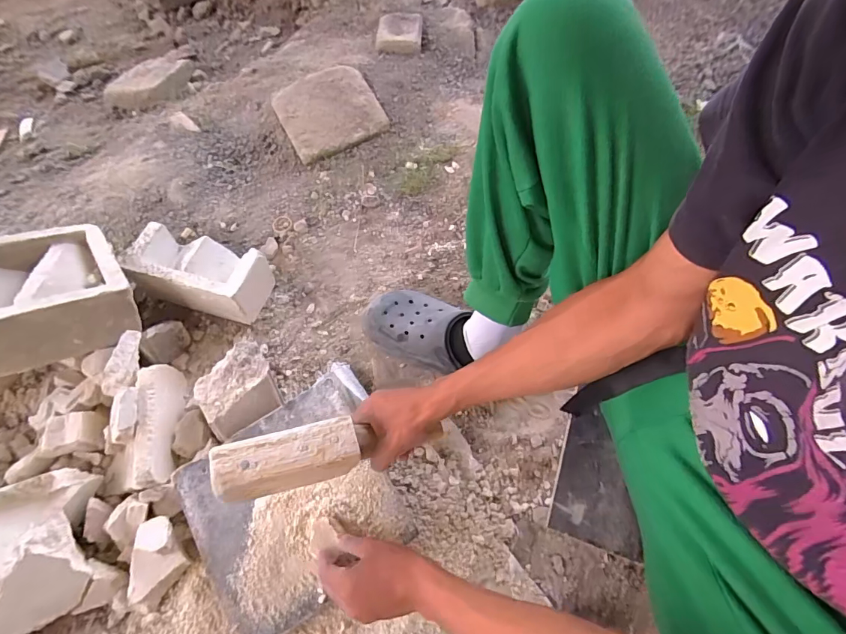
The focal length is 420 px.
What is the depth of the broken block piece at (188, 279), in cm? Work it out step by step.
Opposite edges: (124, 252), (271, 292)
Real size ≈ 26.2 cm
Size in the image = √((271 - 124)² + (292 - 252)²) = 152 px
Distance from the camera = focal length · real size / size in the image = 420 · 26.2 / 152 = 72.4 cm
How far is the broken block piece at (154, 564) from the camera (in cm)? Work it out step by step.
Opposite edges: (163, 516), (150, 610)
Real size ≈ 12.2 cm
Size in the image = √((163 - 150)² + (610 - 516)²) = 95 px
Distance from the camera = focal length · real size / size in the image = 420 · 12.2 / 95 = 53.9 cm
